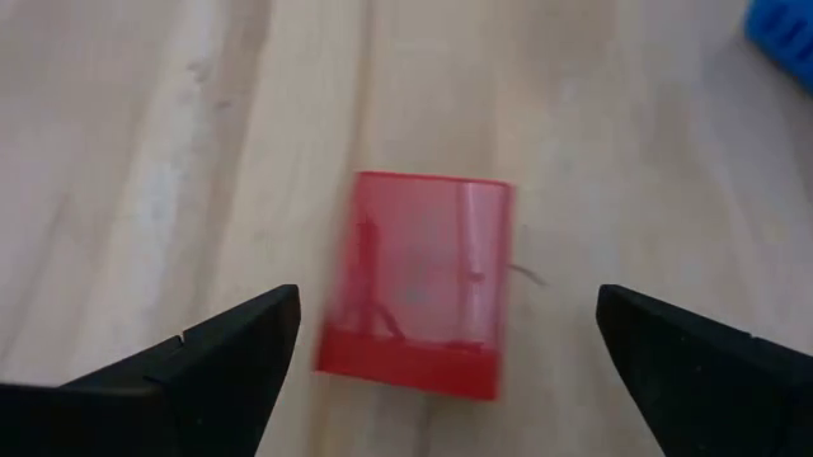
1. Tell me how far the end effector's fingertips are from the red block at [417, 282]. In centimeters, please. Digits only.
1.7
